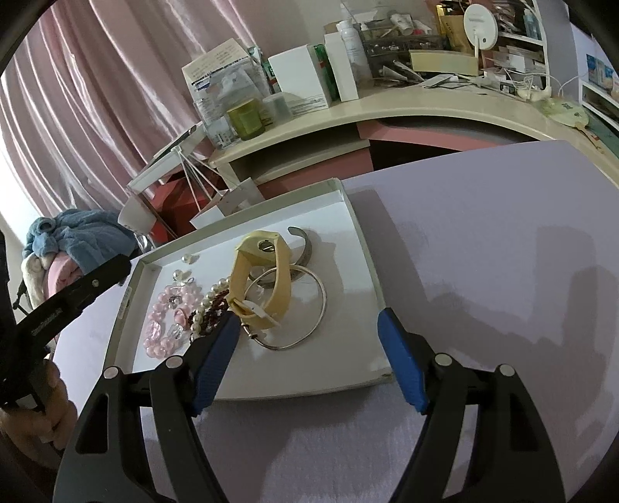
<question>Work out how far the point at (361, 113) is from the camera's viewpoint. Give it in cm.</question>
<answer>45.8 centimetres</answer>
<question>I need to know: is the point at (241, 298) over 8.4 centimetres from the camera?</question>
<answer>Yes</answer>
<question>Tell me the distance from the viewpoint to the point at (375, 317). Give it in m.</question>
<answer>0.154 metres</answer>
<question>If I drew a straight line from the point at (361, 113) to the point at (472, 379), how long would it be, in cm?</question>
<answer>53.2 centimetres</answer>
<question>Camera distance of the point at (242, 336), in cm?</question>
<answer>18.0 centimetres</answer>
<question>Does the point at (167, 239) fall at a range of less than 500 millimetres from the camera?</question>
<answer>No</answer>
